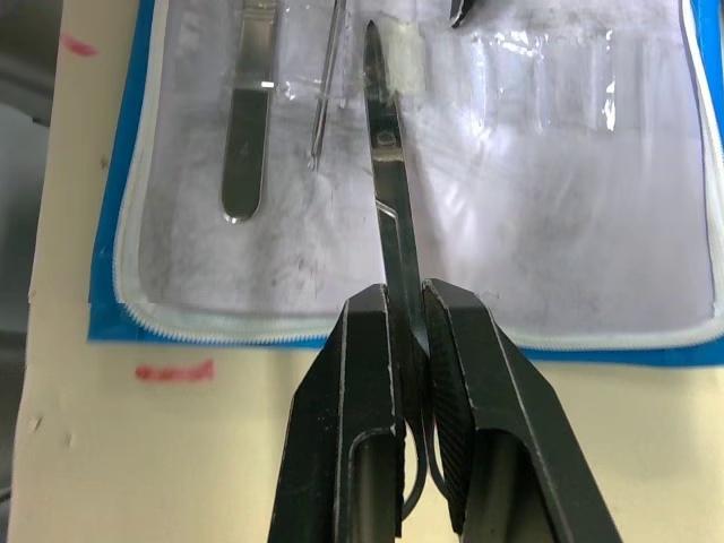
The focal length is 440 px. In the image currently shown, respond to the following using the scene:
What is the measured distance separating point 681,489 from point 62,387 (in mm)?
177

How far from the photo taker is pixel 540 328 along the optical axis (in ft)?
0.409

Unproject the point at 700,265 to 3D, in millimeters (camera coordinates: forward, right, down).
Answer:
(134, 104, -1)

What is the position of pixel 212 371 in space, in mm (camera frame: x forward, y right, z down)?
(115, -39, 26)

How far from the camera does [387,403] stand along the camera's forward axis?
61 millimetres

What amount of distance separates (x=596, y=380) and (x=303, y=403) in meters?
0.104

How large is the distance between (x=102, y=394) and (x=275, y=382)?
4.3 centimetres

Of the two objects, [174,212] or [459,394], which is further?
[174,212]

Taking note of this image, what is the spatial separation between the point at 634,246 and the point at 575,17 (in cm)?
7.4

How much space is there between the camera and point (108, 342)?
0.366 ft

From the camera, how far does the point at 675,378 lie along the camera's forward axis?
0.441ft

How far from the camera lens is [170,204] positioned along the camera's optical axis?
0.382 ft

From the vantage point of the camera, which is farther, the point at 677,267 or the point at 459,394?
the point at 677,267

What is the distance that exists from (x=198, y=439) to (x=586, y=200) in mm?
128

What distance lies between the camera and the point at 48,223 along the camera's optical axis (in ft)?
0.369

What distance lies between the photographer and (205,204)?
4.64 inches

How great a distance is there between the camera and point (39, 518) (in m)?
0.106

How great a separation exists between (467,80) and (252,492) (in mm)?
130

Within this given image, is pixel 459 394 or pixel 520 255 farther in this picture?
pixel 520 255

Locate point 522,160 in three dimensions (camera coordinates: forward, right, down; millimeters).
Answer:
(129, 47, -32)

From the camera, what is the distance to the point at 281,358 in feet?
0.386
